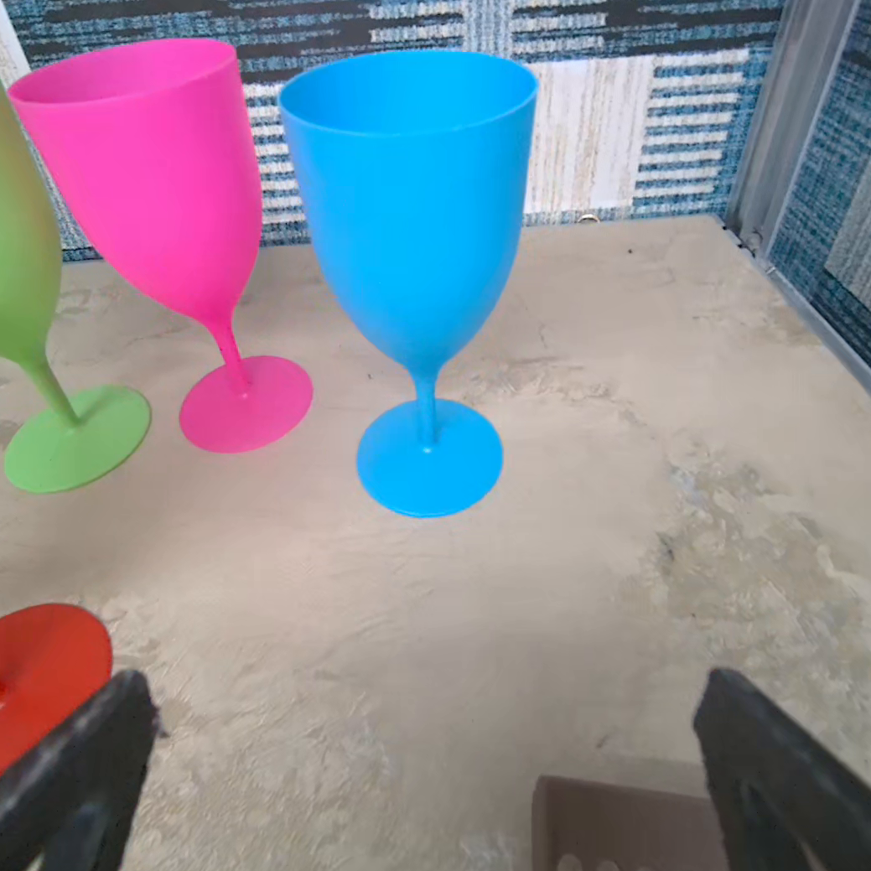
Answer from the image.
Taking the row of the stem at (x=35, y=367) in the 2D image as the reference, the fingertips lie below it.
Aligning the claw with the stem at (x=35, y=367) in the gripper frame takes 18.6 centimeters left and 2.8 centimeters down.
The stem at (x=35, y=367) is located 26.7 centimeters from the end effector's fingertips.
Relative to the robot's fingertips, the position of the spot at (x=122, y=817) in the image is lower.
